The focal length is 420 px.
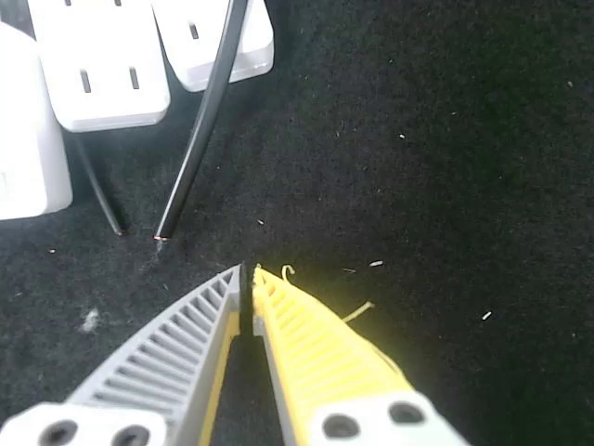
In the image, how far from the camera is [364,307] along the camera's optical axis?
141 mm

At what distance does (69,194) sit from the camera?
134 millimetres

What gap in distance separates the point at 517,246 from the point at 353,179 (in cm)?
5.9

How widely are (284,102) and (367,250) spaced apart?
5.8 cm

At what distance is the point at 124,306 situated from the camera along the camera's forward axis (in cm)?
13.9

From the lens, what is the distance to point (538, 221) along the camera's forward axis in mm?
143

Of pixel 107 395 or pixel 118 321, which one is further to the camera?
pixel 118 321

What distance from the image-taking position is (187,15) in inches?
5.19

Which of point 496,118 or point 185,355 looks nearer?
point 185,355

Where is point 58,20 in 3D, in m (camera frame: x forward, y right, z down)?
(0.124, -0.067, -0.057)

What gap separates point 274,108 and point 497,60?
7.9 centimetres

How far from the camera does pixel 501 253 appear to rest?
14.2 cm

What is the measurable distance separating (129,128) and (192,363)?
3.38 inches

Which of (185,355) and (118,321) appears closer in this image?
(185,355)

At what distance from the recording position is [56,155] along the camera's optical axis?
0.421 ft

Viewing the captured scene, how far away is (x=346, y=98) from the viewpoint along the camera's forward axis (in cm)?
14.5

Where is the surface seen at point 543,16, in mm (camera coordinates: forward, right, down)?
(148, 90, -71)

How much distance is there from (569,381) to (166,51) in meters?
0.17

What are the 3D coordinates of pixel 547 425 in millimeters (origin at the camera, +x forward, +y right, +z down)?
(138, 86, 68)

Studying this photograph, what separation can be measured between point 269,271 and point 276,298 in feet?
0.09

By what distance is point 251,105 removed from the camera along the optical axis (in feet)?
0.47
